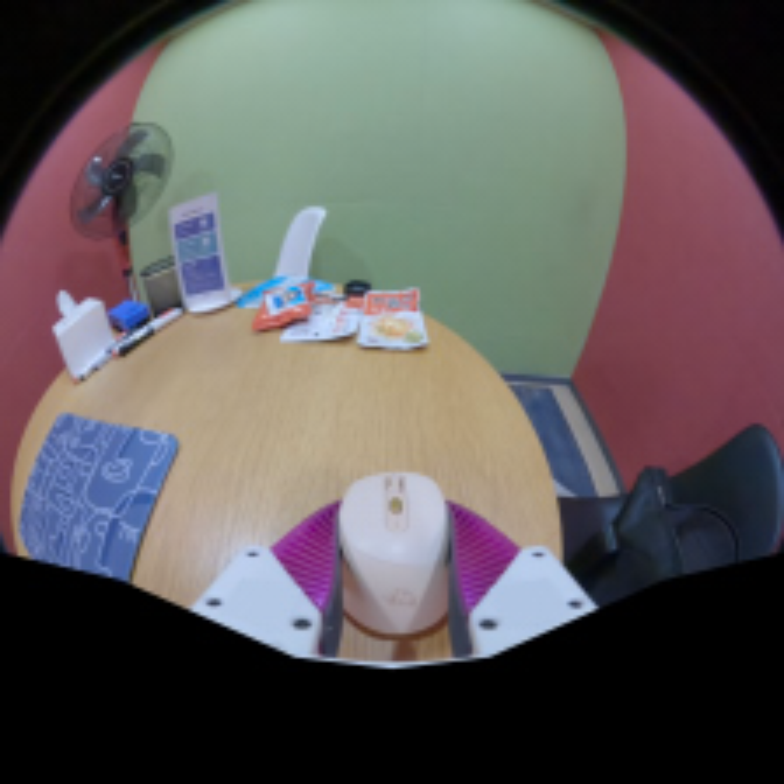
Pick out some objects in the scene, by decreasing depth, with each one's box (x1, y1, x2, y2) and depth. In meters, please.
1. orange snack packet: [364, 287, 420, 315], 0.441 m
2. white food packet: [280, 304, 360, 343], 0.399 m
3. orange snack packet: [252, 280, 315, 332], 0.392 m
4. white food packet: [357, 312, 427, 350], 0.389 m
5. sign stand: [168, 192, 242, 312], 0.369 m
6. white plastic stand: [469, 546, 595, 658], 0.067 m
7. white plastic stand: [192, 546, 322, 658], 0.066 m

